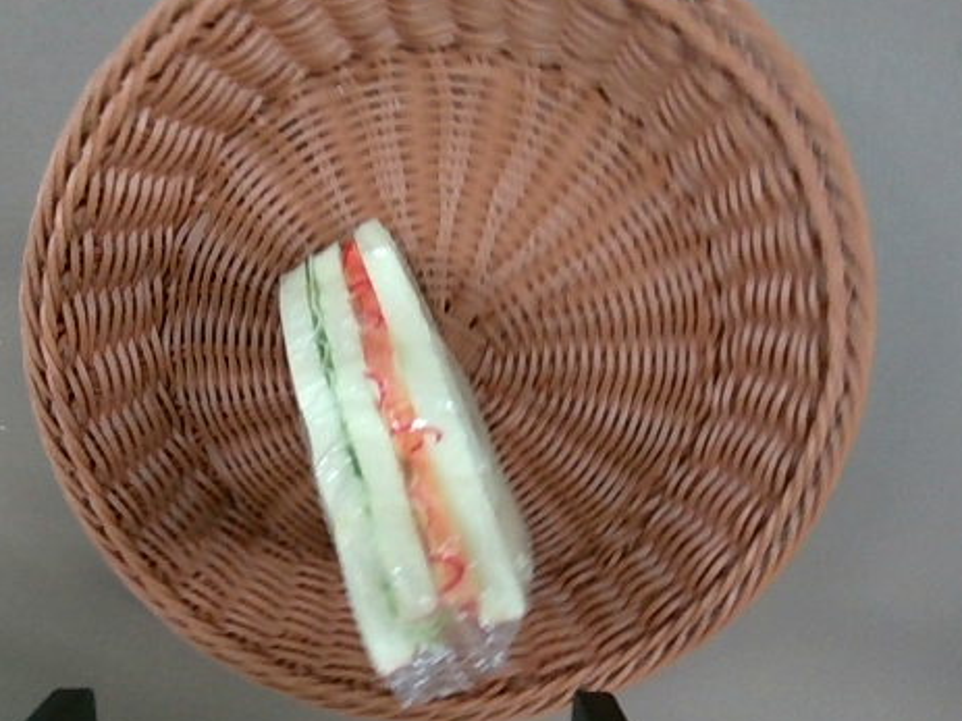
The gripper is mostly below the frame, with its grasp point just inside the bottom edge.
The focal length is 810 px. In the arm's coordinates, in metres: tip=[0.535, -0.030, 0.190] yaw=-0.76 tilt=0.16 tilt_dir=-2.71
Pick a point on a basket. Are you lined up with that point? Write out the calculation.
Basket: pixel (605, 169)
Where the gripper would land: (373, 538)
Offset right in the image ≈ 0.079 m
Offset up in the image ≈ 0.106 m
Image right, in the arm's axes = (cos(yaw), sin(yaw)) = (cos(-0.76), sin(-0.76)) = (0.725, -0.689)
Image up, in the arm's axes = (-sin(yaw), cos(yaw)) = (0.689, 0.725)
Move = offset right × image right + offset up × image up = 0.079 × (0.725, -0.689) + 0.106 × (0.689, 0.725) = (0.130, 0.022) m
Goal = tip + move = (0.535, -0.030) + (0.130, 0.022) = (0.665, -0.008) m
Length of the move = √(0.130² + 0.022²) = 0.132 m
Lined up (within 0.02 m)? 0.132 ≥ 0.02, so no
